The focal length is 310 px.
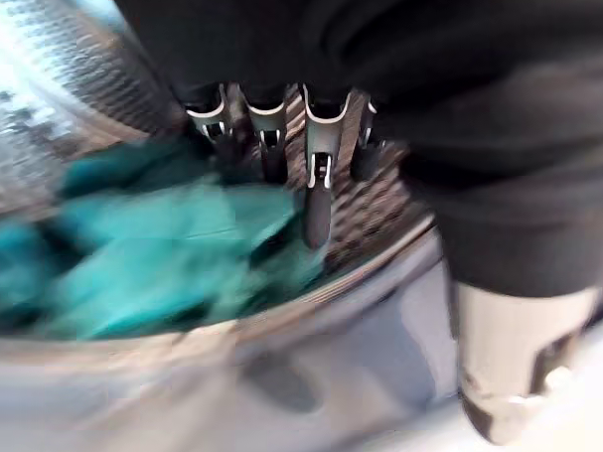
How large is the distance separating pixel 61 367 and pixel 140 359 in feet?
0.080

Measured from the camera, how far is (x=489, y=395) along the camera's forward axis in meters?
0.079

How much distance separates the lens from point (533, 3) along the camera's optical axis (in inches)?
1.53

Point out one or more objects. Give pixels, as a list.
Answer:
- perforated metal drum (41,85)

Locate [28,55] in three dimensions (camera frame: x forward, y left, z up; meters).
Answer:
(0.116, 0.099, 0.062)

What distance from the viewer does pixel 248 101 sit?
10.5cm

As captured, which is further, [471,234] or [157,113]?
[157,113]

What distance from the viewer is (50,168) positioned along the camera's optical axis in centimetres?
11.8

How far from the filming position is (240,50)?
6.4 centimetres

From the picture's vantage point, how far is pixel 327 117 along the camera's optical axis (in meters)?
0.112

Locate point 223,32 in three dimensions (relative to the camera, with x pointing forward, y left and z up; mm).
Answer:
(63, 15, 38)

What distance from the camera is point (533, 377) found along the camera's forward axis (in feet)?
0.234

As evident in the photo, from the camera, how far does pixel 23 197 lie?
4.54 inches

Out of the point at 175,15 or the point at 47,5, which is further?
the point at 47,5

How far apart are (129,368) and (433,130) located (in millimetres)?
113

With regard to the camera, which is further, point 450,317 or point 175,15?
point 450,317

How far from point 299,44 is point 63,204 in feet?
0.343
